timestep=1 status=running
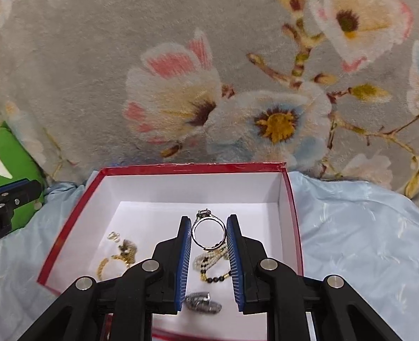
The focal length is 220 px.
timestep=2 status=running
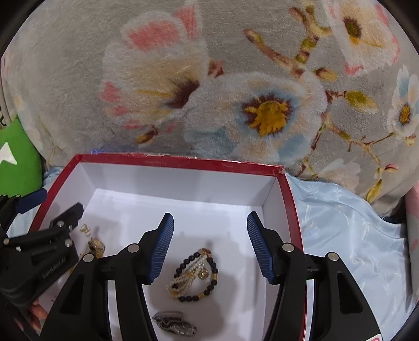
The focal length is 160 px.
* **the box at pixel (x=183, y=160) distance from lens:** 211 millimeters
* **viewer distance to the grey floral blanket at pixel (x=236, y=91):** 189 millimeters
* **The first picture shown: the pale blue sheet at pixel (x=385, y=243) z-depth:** 267 millimeters
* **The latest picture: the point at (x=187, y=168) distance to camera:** 215 millimeters
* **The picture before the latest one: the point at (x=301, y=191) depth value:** 362 millimeters
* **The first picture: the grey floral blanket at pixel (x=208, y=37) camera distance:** 253 millimeters
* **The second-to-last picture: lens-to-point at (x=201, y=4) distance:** 220 millimeters
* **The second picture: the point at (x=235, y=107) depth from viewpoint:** 207 millimeters
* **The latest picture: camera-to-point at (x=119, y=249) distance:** 196 millimeters
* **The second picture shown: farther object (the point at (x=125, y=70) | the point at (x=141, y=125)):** the point at (x=141, y=125)
